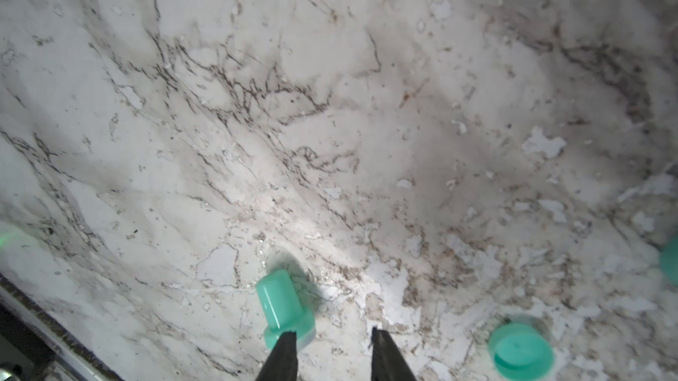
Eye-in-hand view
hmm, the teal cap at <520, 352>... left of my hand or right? right
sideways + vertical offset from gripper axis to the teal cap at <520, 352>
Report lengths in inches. right by 3.7in, then down by 1.3in
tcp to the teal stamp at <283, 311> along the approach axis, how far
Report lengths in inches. roughly 1.2in
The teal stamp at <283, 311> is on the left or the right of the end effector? left
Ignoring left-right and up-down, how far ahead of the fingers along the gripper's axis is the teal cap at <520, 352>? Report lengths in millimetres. roughly 23mm
